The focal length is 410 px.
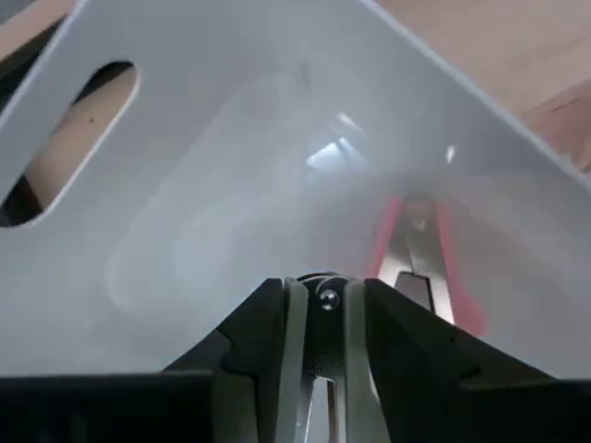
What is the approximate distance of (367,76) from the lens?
0.510ft

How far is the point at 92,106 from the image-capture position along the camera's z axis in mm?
168

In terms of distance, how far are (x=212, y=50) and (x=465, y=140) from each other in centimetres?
10.1

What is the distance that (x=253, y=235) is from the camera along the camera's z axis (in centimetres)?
16.0

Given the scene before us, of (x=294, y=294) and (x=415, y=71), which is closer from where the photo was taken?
(x=294, y=294)

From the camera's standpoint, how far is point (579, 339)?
0.152m

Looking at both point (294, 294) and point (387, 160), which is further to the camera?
point (387, 160)

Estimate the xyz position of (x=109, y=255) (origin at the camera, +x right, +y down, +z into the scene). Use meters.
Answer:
(-0.077, 0.014, 0.167)

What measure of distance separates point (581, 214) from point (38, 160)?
21.9cm

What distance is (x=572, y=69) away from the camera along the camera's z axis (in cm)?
14.6

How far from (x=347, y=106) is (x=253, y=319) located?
10.4 cm

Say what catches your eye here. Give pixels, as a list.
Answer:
- red-handled stapler remover [418, 252]

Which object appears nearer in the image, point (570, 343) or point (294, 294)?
point (294, 294)

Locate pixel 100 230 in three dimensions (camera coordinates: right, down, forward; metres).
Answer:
(-0.080, 0.004, 0.165)

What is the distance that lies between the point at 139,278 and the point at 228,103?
0.262 feet

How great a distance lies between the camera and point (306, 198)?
0.518 ft

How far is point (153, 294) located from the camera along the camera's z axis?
0.543ft

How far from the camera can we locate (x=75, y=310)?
16.8cm
